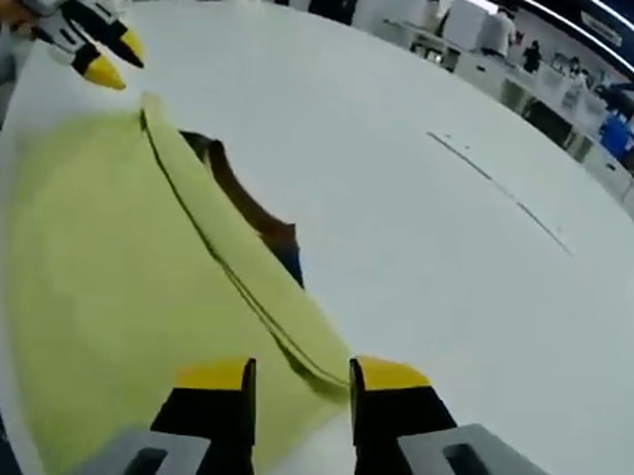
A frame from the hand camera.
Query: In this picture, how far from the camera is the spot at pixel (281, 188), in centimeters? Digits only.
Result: 27.2
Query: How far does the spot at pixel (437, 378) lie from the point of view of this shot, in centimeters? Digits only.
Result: 18.0
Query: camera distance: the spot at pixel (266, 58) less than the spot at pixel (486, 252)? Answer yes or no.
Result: No.
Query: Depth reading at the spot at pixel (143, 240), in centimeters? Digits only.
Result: 19.3
